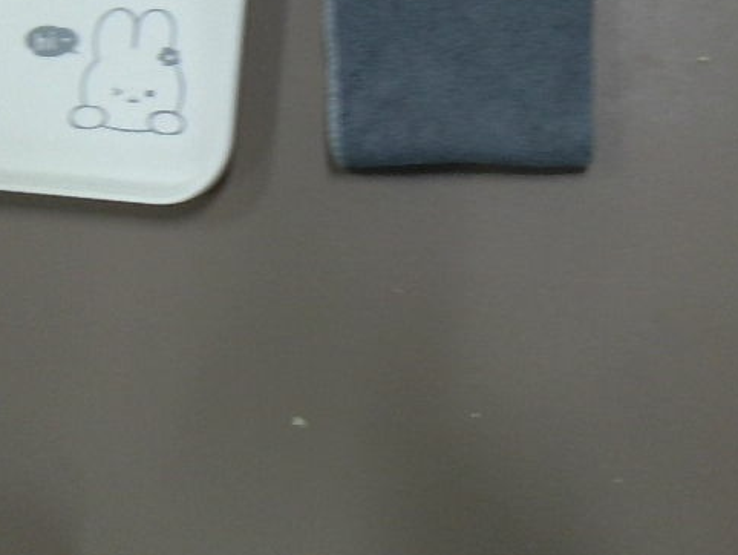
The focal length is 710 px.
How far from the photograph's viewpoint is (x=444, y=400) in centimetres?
33.2

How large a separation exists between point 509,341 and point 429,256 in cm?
5.4

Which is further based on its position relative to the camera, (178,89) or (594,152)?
(178,89)

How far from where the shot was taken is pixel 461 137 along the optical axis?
32.3 centimetres

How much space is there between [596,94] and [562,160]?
0.04 m

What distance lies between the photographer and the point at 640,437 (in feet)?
1.04

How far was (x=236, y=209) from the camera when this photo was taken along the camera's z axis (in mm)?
351

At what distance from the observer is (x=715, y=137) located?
0.32 metres

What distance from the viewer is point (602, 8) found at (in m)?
0.33

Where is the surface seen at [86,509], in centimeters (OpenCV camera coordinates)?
(-13.8, 11.4, 35.8)

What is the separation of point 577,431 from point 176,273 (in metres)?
0.21

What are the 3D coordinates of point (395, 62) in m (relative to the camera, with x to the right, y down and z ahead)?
(0.013, -0.101, 0.330)

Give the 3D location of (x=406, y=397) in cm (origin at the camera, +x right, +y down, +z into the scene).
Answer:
(1.8, 5.7, 33.5)

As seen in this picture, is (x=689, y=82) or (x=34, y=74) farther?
(x=34, y=74)

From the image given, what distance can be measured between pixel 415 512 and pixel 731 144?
224 millimetres

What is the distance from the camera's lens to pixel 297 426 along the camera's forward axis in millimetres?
343

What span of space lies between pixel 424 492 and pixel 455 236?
120 millimetres

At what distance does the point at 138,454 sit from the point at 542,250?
0.719 feet

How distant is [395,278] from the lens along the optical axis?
1.108 ft

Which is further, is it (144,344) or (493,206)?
(144,344)

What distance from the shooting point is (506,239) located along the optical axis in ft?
1.08
